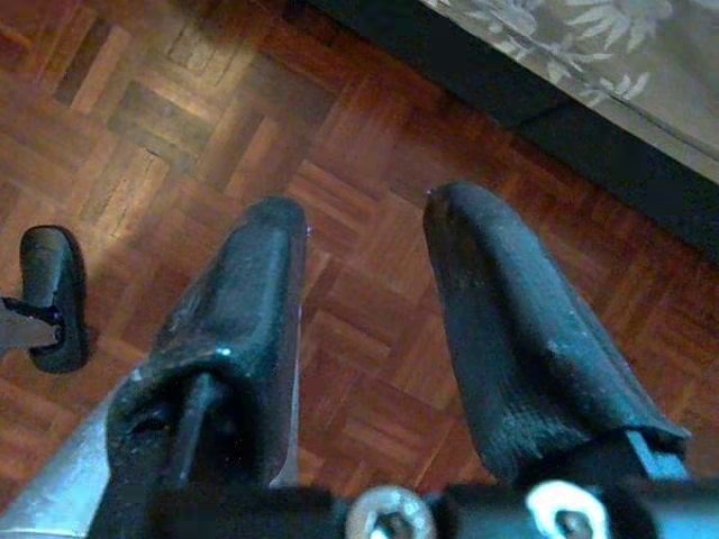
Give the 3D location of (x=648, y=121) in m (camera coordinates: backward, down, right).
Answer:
(-0.482, -0.156, 0.315)

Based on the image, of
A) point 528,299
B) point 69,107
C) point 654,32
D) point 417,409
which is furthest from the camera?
point 417,409

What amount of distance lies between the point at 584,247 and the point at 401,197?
1.040 feet

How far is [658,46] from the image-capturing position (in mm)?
395

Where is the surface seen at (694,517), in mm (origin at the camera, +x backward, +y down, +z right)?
(-51, 28, 38)

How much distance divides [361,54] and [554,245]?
16.58 inches

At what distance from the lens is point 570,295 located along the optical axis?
0.063 m

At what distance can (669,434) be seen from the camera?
6.5cm

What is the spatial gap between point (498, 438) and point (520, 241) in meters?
0.030

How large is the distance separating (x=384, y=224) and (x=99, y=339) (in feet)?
1.489

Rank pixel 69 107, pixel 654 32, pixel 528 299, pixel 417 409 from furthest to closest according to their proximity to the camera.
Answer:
pixel 417 409 > pixel 69 107 > pixel 654 32 > pixel 528 299

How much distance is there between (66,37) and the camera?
60.7 cm

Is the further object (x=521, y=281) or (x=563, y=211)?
(x=563, y=211)

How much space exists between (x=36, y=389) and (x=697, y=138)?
90.3cm

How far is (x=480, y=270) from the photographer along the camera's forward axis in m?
0.070

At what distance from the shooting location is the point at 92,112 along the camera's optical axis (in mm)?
620

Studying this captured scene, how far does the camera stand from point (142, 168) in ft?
2.085

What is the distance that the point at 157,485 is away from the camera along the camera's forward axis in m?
0.056

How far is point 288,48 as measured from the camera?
636mm

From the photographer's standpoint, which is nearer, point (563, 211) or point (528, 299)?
point (528, 299)

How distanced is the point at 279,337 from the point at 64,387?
75.2cm

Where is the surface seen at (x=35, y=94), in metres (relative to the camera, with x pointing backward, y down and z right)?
(-0.613, -0.234, -0.434)

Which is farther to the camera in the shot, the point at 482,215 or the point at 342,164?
the point at 342,164
